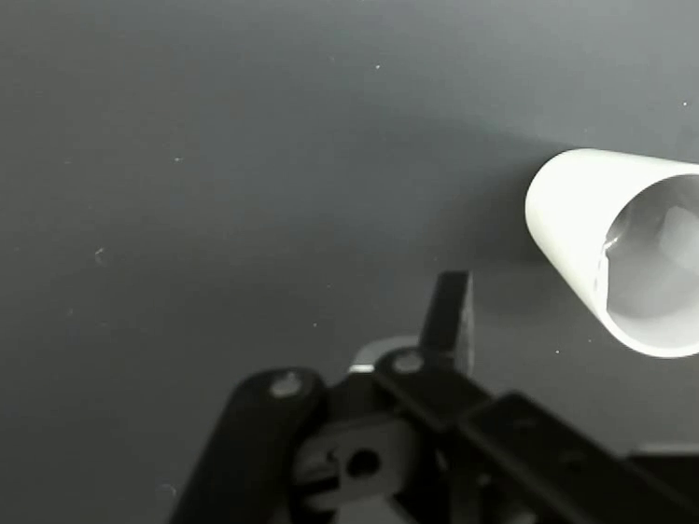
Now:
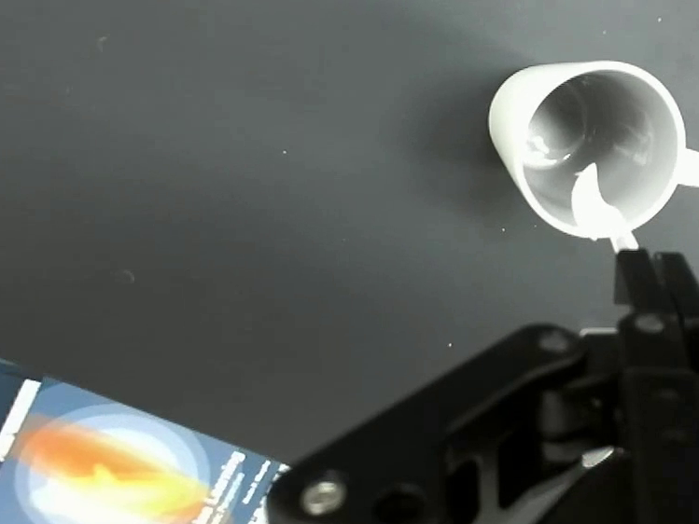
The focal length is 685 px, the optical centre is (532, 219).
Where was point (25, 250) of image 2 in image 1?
[51, 487]
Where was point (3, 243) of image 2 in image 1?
[25, 486]
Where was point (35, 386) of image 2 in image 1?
out of view
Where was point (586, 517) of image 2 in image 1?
on the gripper
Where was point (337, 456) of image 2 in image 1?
on the gripper
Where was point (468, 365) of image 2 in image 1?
on the gripper
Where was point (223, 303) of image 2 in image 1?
hidden
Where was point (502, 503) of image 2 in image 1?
on the gripper
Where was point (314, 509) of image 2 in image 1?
on the gripper
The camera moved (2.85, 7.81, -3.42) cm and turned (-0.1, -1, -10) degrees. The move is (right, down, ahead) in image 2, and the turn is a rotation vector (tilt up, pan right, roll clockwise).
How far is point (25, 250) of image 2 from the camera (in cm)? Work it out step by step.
Same point in image 1: (51, 487)
Lens distortion: small
Without the rotation = (51, 487) rotated by (0.1, 1, 10) degrees = (30, 397)
Parallax in y = 397 - 250 = 147 px
Pixels from centre = 397 - 219 = 178 px
Depth = (focal length · move down - pixels from centre · move ahead) / parallax = (685 · 7.81 - 178 · (-3.42)) / 147 = (5349.85 - (-608.76)) / 147 = 5958.61 / 147 = 40.5 cm
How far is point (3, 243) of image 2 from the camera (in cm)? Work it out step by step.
Same point in image 1: (25, 486)
Lens distortion: small
Without the rotation = (25, 486) rotated by (0.1, 1, 10) degrees = (6, 391)
Parallax in y = 391 - 243 = 148 px
Pixels from centre = 391 - 219 = 172 px
Depth = (focal length · move down - pixels from centre · move ahead) / parallax = (685 · 7.81 - 172 · (-3.42)) / 148 = (5349.85 - (-588.24)) / 148 = 5938.09 / 148 = 40.1 cm
